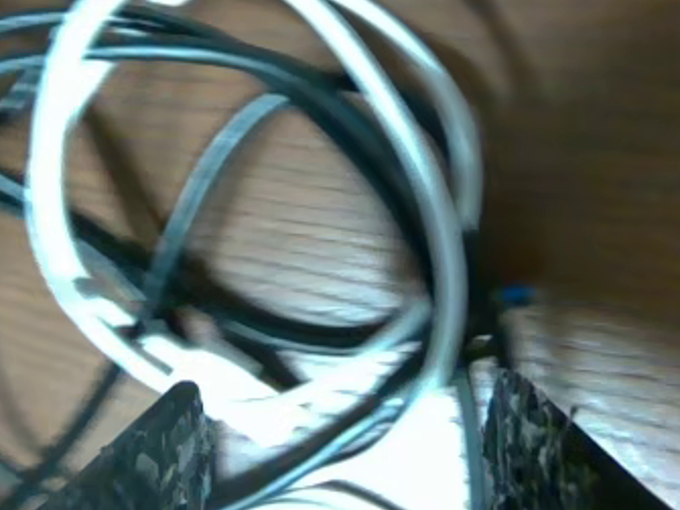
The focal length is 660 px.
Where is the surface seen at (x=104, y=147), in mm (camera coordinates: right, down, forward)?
(-55, -25, 153)

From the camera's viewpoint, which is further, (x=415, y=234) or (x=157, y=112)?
(x=157, y=112)

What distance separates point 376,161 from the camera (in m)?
0.117

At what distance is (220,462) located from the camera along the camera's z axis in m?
0.151

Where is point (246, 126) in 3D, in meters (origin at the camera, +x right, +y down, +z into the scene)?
(-0.020, -0.027, 0.137)

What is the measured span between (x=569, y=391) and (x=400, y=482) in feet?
0.128

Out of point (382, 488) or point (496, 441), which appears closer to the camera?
point (496, 441)

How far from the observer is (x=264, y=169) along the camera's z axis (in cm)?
13.7

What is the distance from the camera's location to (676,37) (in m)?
0.104

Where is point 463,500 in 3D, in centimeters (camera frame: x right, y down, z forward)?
(2.4, 4.7, 13.1)

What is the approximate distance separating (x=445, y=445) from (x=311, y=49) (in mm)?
82

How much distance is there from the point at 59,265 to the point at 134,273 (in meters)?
0.019

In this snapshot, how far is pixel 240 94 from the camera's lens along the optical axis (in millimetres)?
136

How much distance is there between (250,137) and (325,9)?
33 mm

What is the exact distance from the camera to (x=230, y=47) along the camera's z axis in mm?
121

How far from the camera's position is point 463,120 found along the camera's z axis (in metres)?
0.117

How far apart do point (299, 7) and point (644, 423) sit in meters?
0.095

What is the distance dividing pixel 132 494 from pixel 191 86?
9.6 cm

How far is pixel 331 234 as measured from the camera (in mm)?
133

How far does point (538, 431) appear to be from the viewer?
79mm

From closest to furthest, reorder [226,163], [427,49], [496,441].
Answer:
[496,441] < [427,49] < [226,163]

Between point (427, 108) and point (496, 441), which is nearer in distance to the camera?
point (496, 441)

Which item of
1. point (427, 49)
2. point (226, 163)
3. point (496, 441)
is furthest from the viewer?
point (226, 163)
